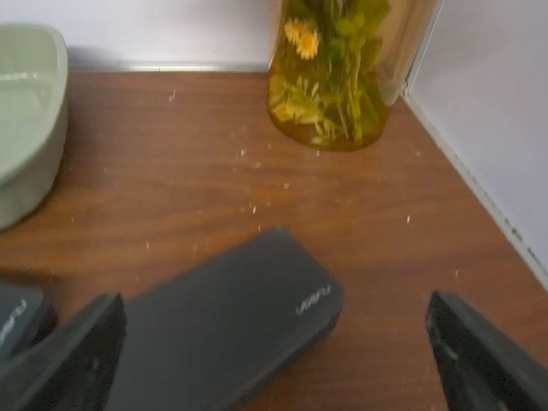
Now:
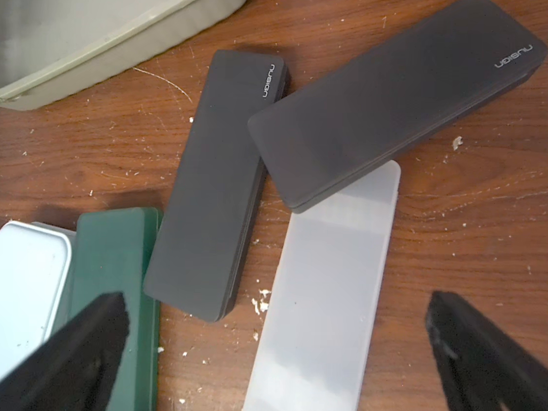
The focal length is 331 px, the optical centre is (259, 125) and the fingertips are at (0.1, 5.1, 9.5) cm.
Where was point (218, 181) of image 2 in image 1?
out of view
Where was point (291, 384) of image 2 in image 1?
out of view
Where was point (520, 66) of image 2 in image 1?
[322, 313]
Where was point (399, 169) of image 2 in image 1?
out of view
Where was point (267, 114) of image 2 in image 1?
out of view
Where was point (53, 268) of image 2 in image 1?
out of view
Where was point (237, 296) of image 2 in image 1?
out of view
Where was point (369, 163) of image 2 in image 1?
out of view
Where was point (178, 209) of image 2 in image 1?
out of view
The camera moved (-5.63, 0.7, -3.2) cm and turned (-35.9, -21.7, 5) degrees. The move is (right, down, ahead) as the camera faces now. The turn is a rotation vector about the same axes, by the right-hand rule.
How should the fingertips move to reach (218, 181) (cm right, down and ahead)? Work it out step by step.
Match in image 1: out of view, so can't triangulate
Depth ≈ 26.0 cm
Right of the camera ≈ -3.2 cm
Down from the camera ≈ 4.1 cm
Offset = (right, down, depth) − fingertips = (-3.2, 4.1, 26.0) − (0.1, 5.1, 9.5) = (-3.3, -1.0, 16.5) cm
If I closed now, would that point be between the fingertips? no
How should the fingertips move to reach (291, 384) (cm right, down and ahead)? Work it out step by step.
Match in image 1: out of view, so can't triangulate
Depth ≈ 20.8 cm
Right of the camera ≈ 2.0 cm
Down from the camera ≈ 15.2 cm
Offset = (right, down, depth) − fingertips = (2.0, 15.2, 20.8) − (0.1, 5.1, 9.5) = (1.9, 10.1, 11.3) cm
If I closed now, would that point be between the fingertips? no
